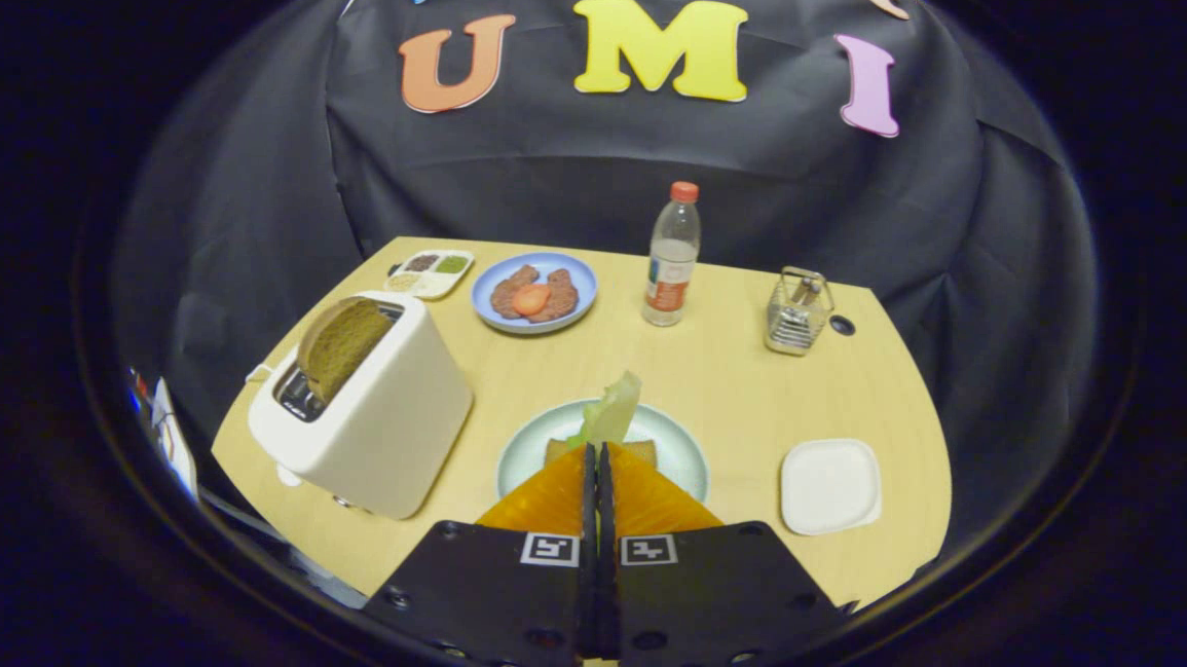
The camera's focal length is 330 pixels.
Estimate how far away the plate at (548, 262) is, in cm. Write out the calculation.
Actual size ≈ 20.6 cm
Opposite edges: (472, 292), (596, 292)
Size in the image = 596 − 472 = 124 px
Distance from the camera = focal length × actual size ÷ size in the image = 330 × 20.6 ÷ 124 = 54.8 cm
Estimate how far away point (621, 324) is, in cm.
49.9
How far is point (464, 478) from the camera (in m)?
0.274
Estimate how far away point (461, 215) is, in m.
0.771
